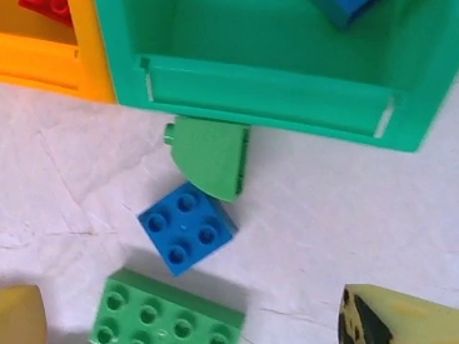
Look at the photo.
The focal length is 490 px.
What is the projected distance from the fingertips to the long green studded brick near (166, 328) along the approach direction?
Along the gripper's pointing direction, the long green studded brick near (166, 328) lies ahead of the fingertips by 0.084 m.
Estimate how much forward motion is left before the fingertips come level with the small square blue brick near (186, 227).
Depth-wise, along the approach, the small square blue brick near (186, 227) lies in front of the fingers by 0.104 m.
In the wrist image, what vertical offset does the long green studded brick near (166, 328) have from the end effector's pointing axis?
From the hand camera's perspective, the long green studded brick near (166, 328) is offset from the gripper centerline by 0.100 m down.
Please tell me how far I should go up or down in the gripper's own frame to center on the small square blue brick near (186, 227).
For the arm to point straight at the small square blue brick near (186, 227), its up/down shift in the gripper's frame is 0.061 m down.
